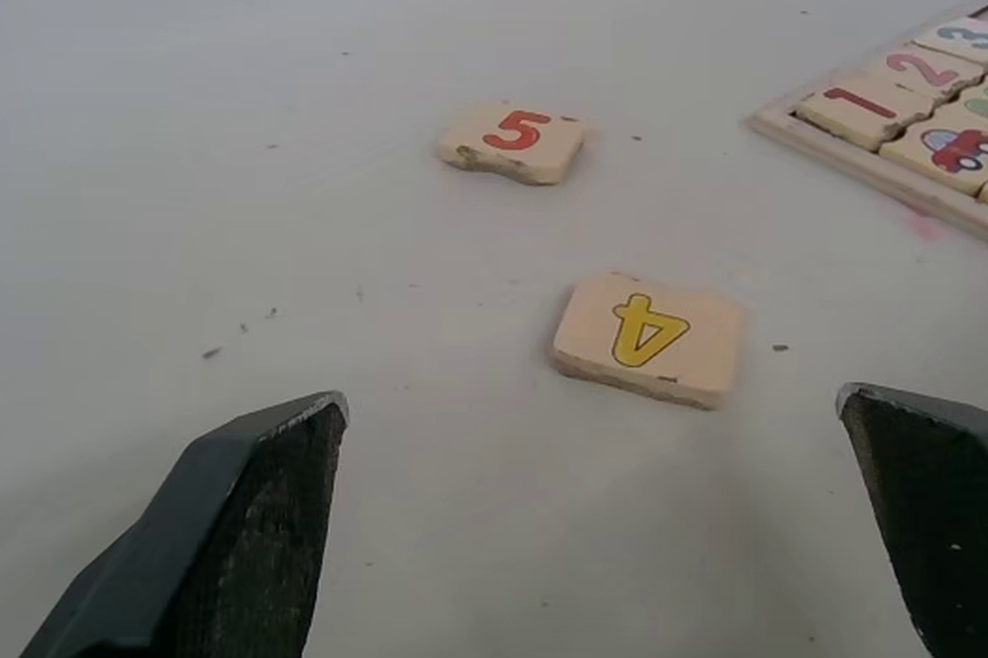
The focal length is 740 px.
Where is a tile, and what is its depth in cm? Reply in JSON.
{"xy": [649, 338], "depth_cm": 14.4}
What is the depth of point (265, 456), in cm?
7.5
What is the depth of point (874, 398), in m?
0.092
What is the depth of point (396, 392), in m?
0.140
